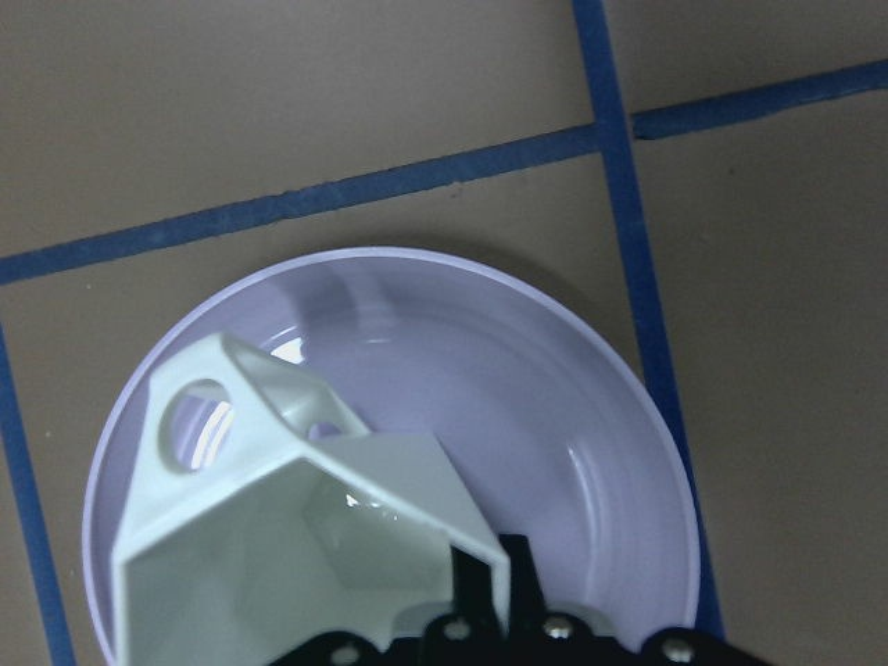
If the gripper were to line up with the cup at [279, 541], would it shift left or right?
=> left
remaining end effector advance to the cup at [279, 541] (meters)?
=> 0.028 m
